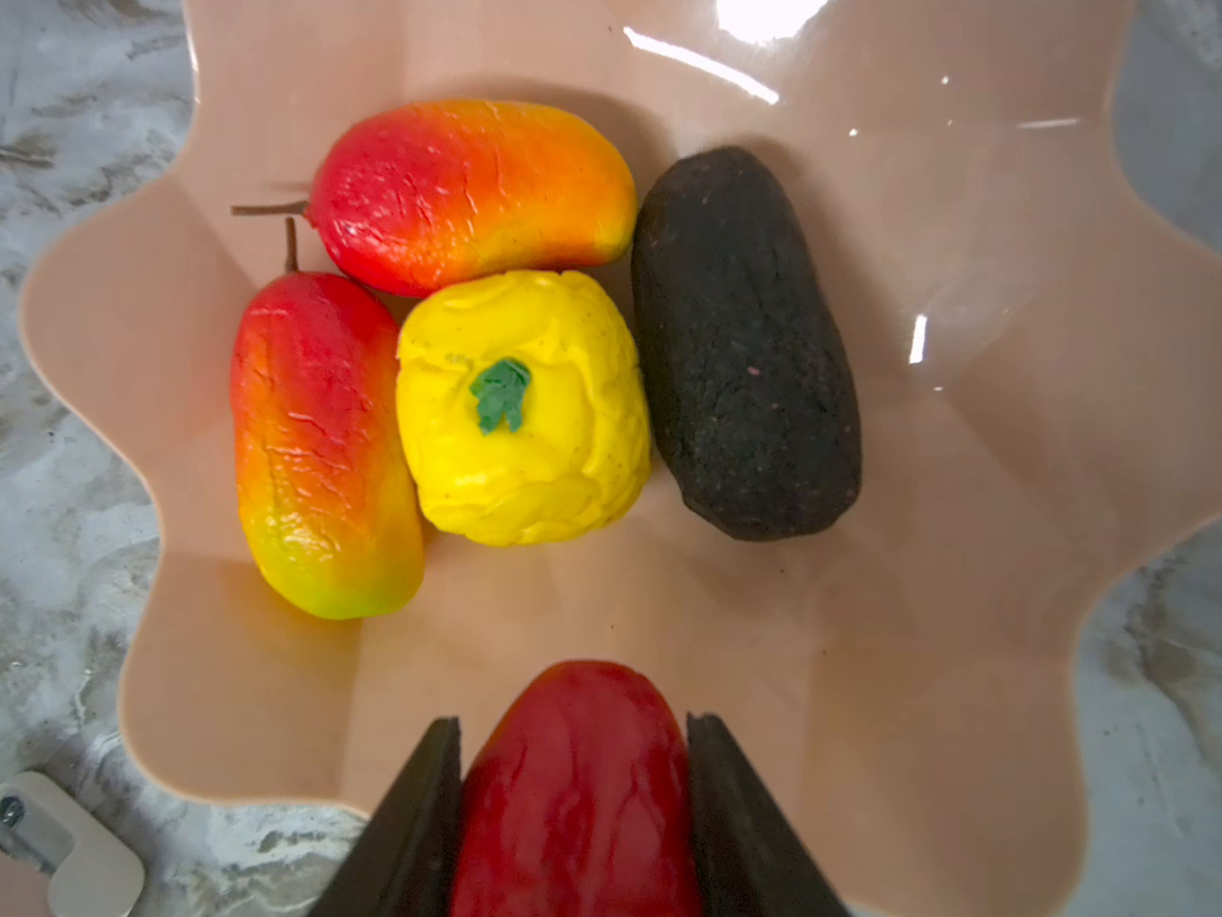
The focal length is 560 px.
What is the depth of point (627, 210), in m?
0.141
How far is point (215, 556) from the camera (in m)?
0.144
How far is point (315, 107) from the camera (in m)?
0.153
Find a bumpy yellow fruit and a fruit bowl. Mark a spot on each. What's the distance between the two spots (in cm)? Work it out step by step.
Bumpy yellow fruit: at (519, 392), depth ≈ 11.7 cm
Fruit bowl: at (1090, 381), depth ≈ 11.7 cm
Gap across the image ≈ 12.0 cm
Depth gap = 11.7 - 11.7 = 0.0 cm
Total distance = √(gap across the image² + depth gap²) = √(12.0² + 0.0²) = 12.0 cm
